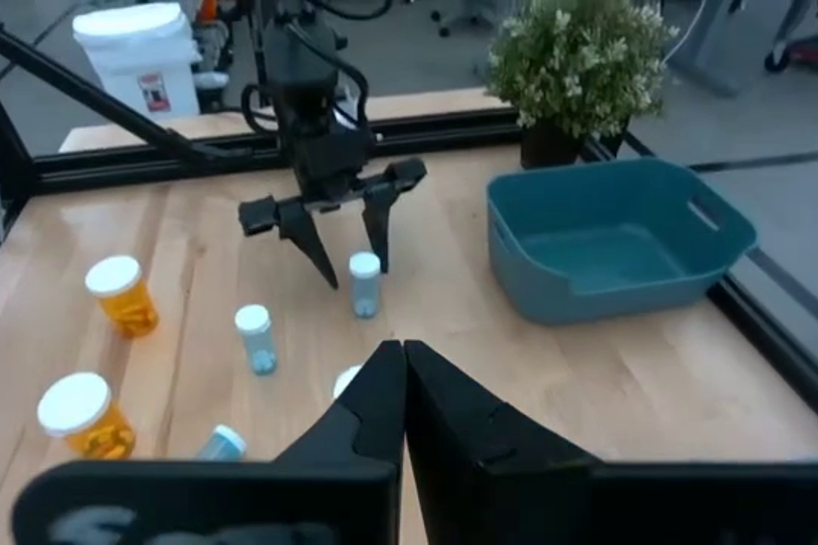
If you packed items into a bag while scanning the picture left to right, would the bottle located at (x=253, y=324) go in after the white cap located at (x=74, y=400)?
yes

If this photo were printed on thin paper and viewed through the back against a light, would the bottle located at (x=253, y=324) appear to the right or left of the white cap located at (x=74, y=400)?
left

